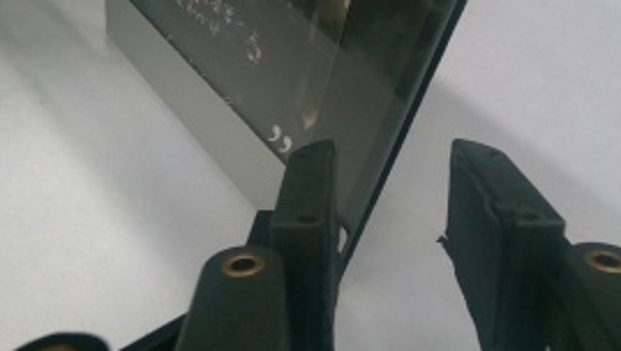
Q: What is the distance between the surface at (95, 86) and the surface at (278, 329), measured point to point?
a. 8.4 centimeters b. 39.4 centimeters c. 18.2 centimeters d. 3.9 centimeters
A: c. 18.2 centimeters
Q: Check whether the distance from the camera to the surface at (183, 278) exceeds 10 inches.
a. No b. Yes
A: a. No
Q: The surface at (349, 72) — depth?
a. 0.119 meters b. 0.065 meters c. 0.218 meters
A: a. 0.119 meters
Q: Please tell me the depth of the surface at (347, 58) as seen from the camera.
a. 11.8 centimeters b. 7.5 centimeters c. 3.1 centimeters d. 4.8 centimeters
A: a. 11.8 centimeters
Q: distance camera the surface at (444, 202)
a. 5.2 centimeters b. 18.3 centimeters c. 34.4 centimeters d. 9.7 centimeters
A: b. 18.3 centimeters
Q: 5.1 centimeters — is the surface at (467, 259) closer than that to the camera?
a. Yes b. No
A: b. No
